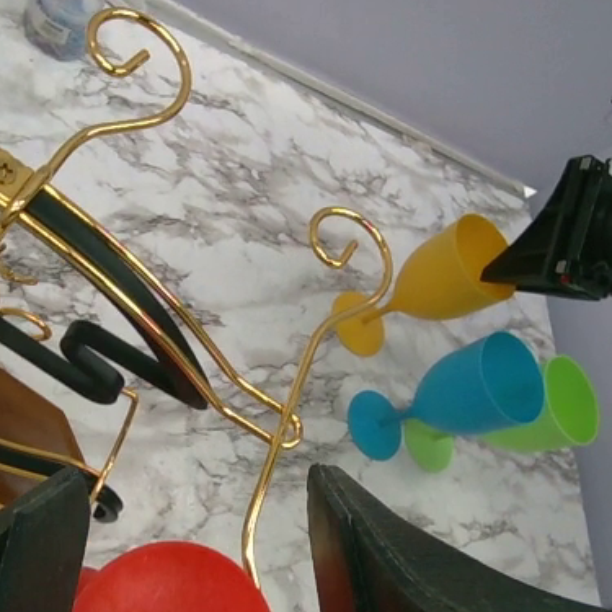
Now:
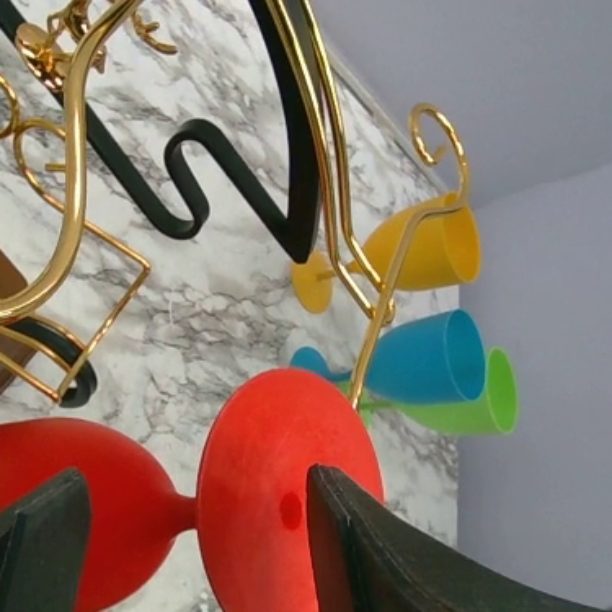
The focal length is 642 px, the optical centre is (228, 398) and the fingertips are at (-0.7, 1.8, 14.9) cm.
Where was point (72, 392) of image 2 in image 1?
[101, 511]
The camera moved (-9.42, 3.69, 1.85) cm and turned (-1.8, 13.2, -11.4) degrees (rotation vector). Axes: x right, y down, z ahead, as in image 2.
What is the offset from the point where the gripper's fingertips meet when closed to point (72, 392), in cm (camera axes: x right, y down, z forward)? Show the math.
Match in image 1: (101, 511)
Lens distortion: small
Corrected for the turn = (101, 511) rotated by (1.8, -13.2, 11.4) degrees = (-81, 454)
Shift in x = -81 - 72 = -153 px
Pixels from centre = -81 - 228 = -309 px
Depth = (focal length * move right - pixels from centre * move ahead) / shift = (642 * (-9.42) - (-309) * 1.85) / (-153) = (-6047.64 - (-571.65)) / (-153) = -5475.99 / (-153) = 35.8 cm
Right of the camera = (x - centre x) * depth / focal length = (72 - 228) * 35.8 / 642 = -8.7 cm
Down from the camera = (y - centre y) * depth / focal length = (392 - 398) * 35.8 / 642 = -0.3 cm
Offset = (right, down, depth) - fingertips = (-8.7, -0.3, 35.8) - (-0.7, 1.8, 14.9) = (-8.0, -2.1, 20.9) cm
Between the fingers? no
